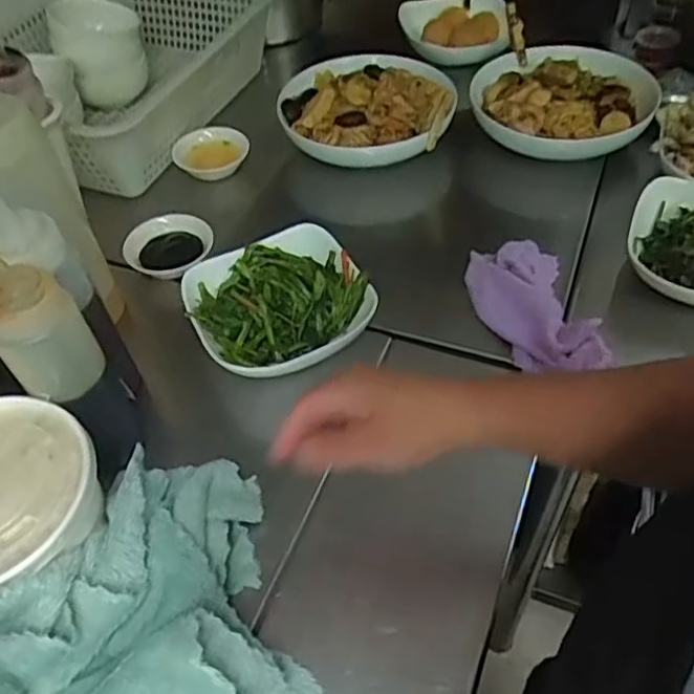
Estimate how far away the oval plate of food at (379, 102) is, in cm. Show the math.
Opposite edges: (277, 111), (455, 111)
True span ≈ 20.7 cm
Apparent span = 455 - 277 = 178 px
Focal length ≈ 680 px
Distance = focal length · true span / apparent span = 680 · 20.7 / 178 = 79.1 cm
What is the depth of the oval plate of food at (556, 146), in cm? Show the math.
Opposite edges: (469, 100), (661, 100)
True span ≈ 22.0 cm
Apparent span = 661 - 469 = 192 px
Distance = focal length · true span / apparent span = 680 · 22.0 / 192 = 77.9 cm
